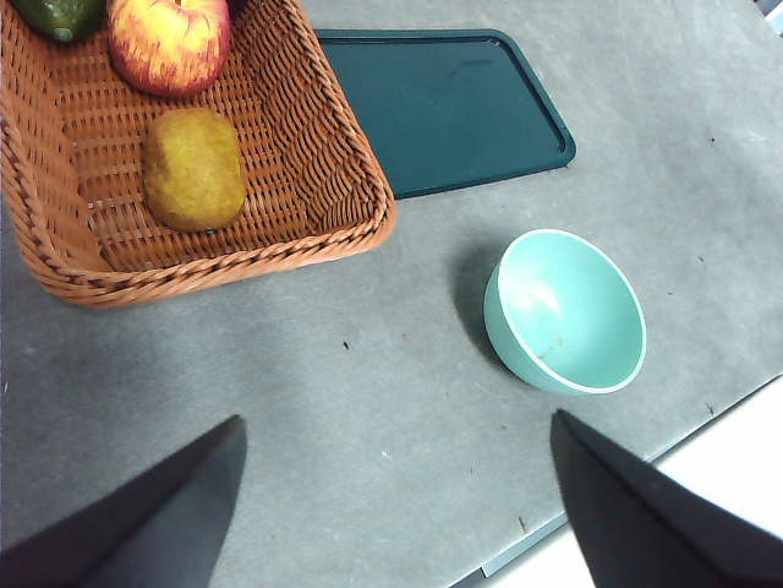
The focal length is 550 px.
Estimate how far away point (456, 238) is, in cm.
43.7
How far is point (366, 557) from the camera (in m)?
0.309
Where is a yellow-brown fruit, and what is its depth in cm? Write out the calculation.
Location: (192, 169)
Opposite edges: (194, 108), (194, 230)
Apparent size = 230 - 108 = 122 px
Real size ~ 6.9 cm
Depth = focal length * real size / apparent size = 550 * 6.9 / 122 = 31.1 cm
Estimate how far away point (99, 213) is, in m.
0.319
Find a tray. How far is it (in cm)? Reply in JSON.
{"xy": [447, 110], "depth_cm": 49.0}
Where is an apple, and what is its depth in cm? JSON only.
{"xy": [168, 42], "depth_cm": 31.9}
